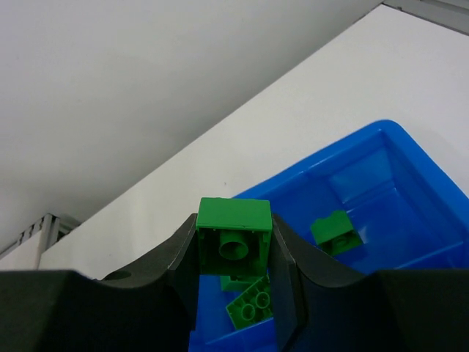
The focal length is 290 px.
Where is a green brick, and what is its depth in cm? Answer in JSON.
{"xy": [233, 227], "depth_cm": 11.9}
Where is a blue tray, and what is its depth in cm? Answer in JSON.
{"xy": [407, 212], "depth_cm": 24.1}
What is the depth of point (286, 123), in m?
0.378
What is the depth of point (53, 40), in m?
0.393
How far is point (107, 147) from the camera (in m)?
0.527
